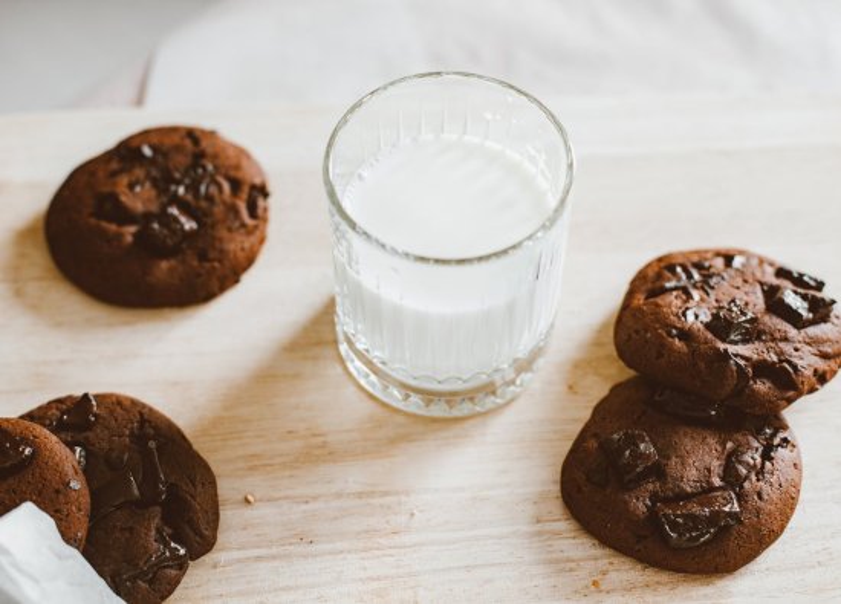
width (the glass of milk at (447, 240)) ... 8 cm
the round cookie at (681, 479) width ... 8 cm
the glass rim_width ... 8 cm
